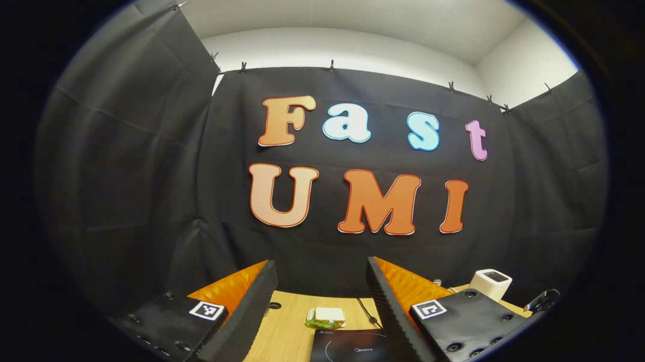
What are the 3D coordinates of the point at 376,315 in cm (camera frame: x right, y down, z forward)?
(21.4, 59.8, 55.1)

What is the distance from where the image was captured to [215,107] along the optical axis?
83.6 cm

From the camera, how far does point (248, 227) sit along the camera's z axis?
0.804m

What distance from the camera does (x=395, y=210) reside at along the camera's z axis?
2.588 ft

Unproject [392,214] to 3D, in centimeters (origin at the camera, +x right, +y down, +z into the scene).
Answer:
(30.4, 16.6, 78.8)

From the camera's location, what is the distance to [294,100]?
88.2cm

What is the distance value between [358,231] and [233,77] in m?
1.142

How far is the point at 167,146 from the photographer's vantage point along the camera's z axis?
0.552m

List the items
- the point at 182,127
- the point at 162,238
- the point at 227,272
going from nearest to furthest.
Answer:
the point at 162,238, the point at 182,127, the point at 227,272

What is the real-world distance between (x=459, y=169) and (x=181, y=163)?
1306 mm

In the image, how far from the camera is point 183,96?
0.589m

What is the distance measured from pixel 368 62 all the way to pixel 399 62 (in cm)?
26.9

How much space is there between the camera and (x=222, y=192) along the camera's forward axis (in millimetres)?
823

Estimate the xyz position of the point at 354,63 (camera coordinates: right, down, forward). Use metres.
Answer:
(0.223, -0.904, 1.067)

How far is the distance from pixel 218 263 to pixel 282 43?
165.7cm

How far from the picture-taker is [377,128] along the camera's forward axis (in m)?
0.851

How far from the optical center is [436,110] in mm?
860

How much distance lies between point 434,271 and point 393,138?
799mm

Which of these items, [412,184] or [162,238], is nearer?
[162,238]

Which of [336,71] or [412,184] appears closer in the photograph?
[412,184]

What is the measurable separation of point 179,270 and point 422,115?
141.3 centimetres

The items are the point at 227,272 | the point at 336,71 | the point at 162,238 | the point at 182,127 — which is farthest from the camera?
the point at 336,71
